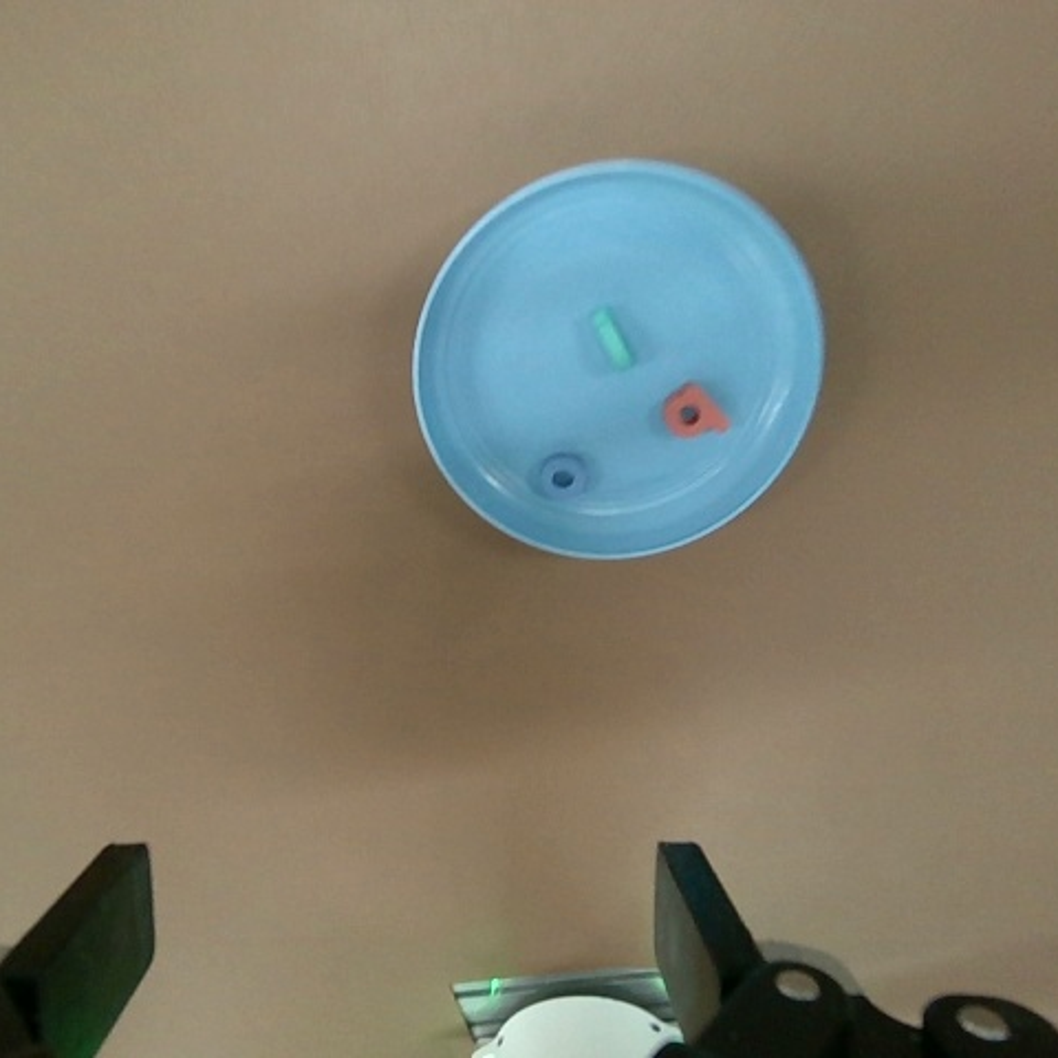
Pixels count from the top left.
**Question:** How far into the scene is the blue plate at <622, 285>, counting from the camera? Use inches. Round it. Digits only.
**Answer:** 16

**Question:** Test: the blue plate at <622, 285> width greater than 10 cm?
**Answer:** Yep

